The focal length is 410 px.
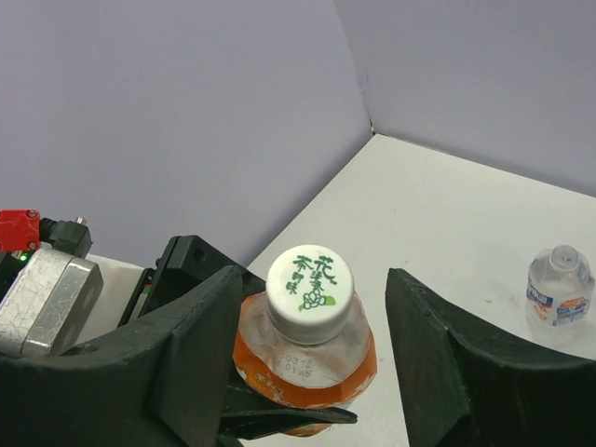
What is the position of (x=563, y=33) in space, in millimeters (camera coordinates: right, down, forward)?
(375, -268, 542)

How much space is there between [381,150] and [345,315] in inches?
34.60

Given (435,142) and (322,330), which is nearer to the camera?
(322,330)

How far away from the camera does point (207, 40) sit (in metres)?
0.657

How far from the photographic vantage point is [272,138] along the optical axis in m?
0.818

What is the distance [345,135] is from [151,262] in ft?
1.702

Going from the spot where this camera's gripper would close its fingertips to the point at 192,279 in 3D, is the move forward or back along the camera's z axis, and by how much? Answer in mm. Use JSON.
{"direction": "forward", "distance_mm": 72}

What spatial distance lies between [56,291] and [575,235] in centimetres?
75.2

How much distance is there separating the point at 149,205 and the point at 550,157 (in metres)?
0.716

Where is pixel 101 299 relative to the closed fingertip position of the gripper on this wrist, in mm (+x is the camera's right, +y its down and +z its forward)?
(-102, 20, 56)

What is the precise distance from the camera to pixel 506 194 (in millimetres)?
763

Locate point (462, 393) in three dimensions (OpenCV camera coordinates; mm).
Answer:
(28, 29, 67)

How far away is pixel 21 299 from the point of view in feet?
0.543

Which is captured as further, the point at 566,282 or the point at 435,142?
the point at 435,142

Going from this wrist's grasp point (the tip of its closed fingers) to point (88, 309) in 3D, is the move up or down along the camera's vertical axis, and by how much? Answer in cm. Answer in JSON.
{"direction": "down", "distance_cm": 2.1}

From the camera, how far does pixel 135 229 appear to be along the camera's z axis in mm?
694

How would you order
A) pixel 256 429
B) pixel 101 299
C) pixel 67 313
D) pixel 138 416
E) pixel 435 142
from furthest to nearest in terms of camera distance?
pixel 435 142 > pixel 256 429 > pixel 101 299 > pixel 67 313 > pixel 138 416

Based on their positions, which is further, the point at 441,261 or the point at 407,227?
the point at 407,227

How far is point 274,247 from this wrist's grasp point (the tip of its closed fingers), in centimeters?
74.7

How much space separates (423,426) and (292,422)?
0.154 metres

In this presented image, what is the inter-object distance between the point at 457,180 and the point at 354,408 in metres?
0.496

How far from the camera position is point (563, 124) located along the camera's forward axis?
64.0 cm

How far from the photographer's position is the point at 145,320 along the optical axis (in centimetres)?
9.4

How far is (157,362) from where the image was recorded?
7.4 cm

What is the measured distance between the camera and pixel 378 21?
762mm

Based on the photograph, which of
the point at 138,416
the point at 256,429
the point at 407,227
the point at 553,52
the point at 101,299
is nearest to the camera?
the point at 138,416

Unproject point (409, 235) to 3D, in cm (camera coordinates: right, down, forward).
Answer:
(22.0, 2.3, 78.4)
